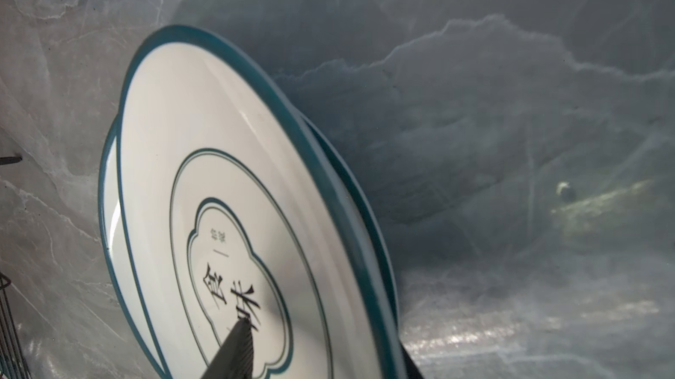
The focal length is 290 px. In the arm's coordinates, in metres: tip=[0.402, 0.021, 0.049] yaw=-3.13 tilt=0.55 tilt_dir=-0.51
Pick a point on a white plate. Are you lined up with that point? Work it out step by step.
White plate: pixel (244, 230)
Going straight down, the gripper lands at: (351, 278)
Gap right in the picture ≈ -0.033 m
Gap up in the picture ≈ 0.024 m
Picture right, in the arm's axes = (cos(yaw), sin(yaw)) = (cos(-3.13), sin(-3.13)) = (-1.000, -0.012)
Picture up, in the arm's axes = (-sin(yaw), cos(yaw)) = (0.012, -1.000)
Move = gap right × picture right + gap up × picture up = -0.033 × (-1.000, -0.012) + 0.024 × (0.012, -1.000) = (0.033, -0.024) m
Goal = tip + move = (0.402, 0.021) + (0.033, -0.024) = (0.435, -0.003) m
Length of the move = √(0.033² + (-0.024)²) = 0.041 m
Lined up (within 0.02 m)? 0.041 ≥ 0.02, so no
